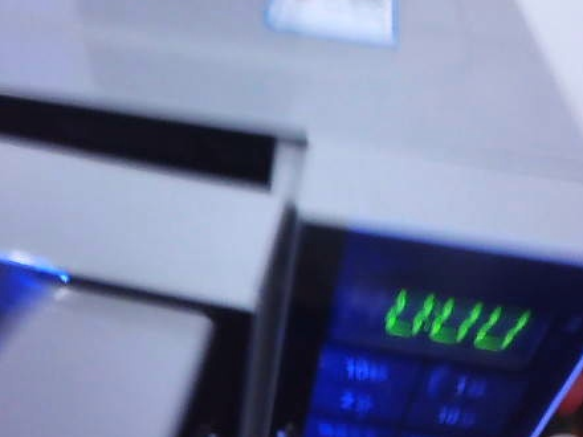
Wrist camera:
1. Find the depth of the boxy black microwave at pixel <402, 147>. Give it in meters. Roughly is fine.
0.15 meters.
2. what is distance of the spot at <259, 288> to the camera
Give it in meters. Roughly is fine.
Approximately 0.12 meters.
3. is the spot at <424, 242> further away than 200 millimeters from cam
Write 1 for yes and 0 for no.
0
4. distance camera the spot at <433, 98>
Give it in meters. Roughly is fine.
0.17 meters from the camera.
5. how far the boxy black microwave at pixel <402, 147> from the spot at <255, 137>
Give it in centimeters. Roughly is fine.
Estimated: 4 centimeters.
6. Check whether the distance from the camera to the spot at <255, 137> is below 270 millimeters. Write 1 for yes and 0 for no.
1
